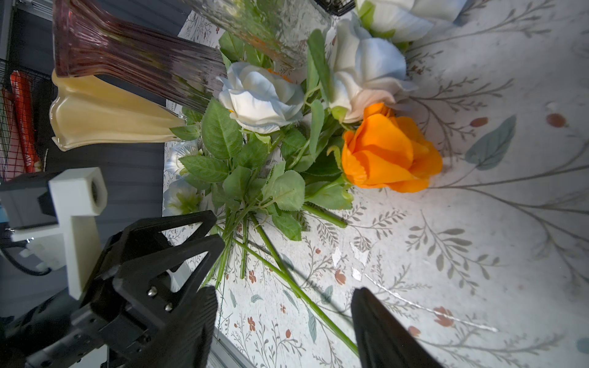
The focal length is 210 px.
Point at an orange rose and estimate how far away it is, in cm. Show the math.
Location: (389, 156)
Endpoints: (357, 130), (426, 188)
Apparent size = √((426 - 357)² + (188 - 130)²) = 90 px
Actual size ≈ 5.7 cm
Distance from the camera = focal length · actual size / apparent size = 210 · 5.7 / 90 = 13.3 cm
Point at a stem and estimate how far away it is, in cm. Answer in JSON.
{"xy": [311, 210], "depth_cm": 22.6}
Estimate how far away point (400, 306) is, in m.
0.164
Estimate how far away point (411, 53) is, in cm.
16.5
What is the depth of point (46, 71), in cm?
56.5
